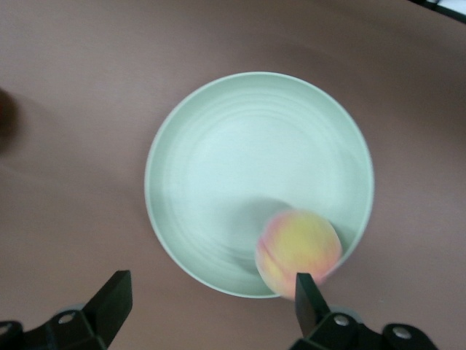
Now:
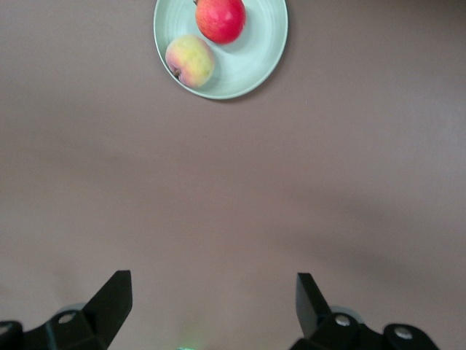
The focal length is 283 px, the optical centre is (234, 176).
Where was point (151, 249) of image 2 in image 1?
out of view
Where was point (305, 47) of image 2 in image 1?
[388, 220]
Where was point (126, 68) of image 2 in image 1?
[94, 223]
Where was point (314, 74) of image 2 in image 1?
[400, 260]
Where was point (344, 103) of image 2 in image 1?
[445, 308]
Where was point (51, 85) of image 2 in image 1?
out of view
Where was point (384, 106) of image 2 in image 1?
out of view
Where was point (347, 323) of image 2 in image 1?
on the gripper
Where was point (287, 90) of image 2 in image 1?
[358, 280]
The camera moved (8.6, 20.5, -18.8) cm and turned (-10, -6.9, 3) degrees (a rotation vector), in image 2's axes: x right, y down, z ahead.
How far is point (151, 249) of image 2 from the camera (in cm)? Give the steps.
Same point in image 1: out of view, so can't triangulate
Depth: about 60.6 cm
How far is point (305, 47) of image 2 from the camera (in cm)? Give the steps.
Same point in image 1: (388, 220)
Lens distortion: small
With the camera's turn undone = (388, 220) rotated by (10, 6.9, -3) degrees = (435, 162)
Parallax in x = 435 - 305 = 130 px
Pixels from centre = 435 - 234 = 201 px
Depth = (focal length * move right - pixels from centre * move ahead) / parallax = (283 * 8.6 - 201 * (-18.8)) / 130 = (2433.8 - (-3778.8)) / 130 = 6212.6 / 130 = 47.8 cm
